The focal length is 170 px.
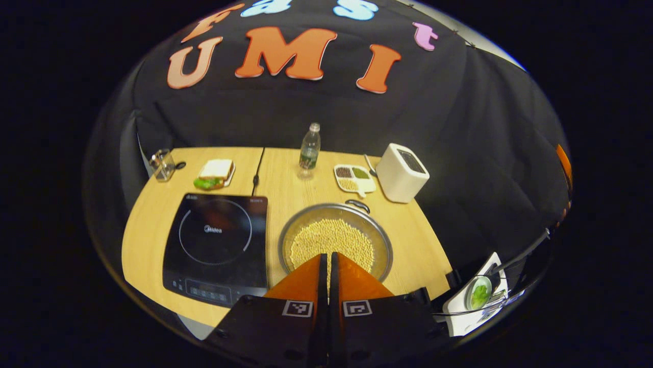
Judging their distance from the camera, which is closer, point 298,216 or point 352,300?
point 352,300

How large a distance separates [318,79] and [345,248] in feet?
2.13

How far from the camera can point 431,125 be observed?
0.63 meters

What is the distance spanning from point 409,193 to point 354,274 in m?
0.51

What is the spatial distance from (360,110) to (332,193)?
41.6 cm

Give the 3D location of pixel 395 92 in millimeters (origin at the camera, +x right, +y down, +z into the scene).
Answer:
(286, -443, 523)

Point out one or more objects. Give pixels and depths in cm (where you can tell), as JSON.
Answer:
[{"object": "divided dish", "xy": [353, 178], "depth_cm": 63.4}, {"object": "wooden table", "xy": [418, 240], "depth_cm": 46.0}, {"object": "white toaster", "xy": [402, 171], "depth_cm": 48.4}, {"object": "plastic bottle", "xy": [309, 151], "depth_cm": 51.3}, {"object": "glass", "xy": [162, 165]}, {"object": "sandwich plate", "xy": [215, 173], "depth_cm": 45.2}]

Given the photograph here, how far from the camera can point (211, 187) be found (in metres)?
0.43

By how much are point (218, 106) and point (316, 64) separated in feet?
1.44

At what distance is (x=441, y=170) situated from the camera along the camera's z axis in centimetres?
73.1

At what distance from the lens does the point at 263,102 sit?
540 millimetres

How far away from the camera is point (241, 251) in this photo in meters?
0.28

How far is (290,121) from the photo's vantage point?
0.63 metres

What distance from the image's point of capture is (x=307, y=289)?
81 mm

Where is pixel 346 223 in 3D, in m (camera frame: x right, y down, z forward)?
(0.053, 0.110, 0.427)

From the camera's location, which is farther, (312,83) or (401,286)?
(312,83)

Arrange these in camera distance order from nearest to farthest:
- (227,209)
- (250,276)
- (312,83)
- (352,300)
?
(352,300)
(250,276)
(227,209)
(312,83)

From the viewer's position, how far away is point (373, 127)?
2.234 feet
